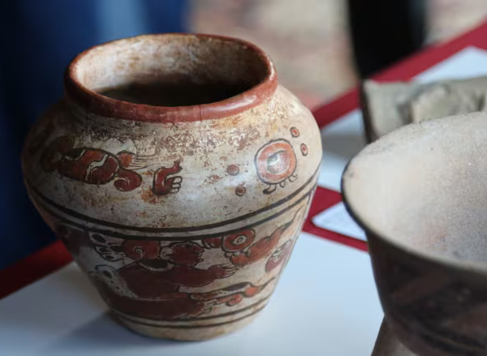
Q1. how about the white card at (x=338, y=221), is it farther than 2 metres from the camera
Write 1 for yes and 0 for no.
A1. 0

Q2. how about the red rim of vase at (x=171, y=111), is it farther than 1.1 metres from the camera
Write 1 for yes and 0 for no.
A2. 0

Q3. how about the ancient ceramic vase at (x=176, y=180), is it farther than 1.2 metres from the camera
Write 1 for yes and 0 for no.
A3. 0

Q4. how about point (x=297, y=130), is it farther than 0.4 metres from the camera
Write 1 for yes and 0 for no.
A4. 1

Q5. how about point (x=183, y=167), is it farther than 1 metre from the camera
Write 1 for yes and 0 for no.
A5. 0

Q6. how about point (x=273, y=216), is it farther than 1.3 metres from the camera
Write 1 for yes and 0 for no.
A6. 0

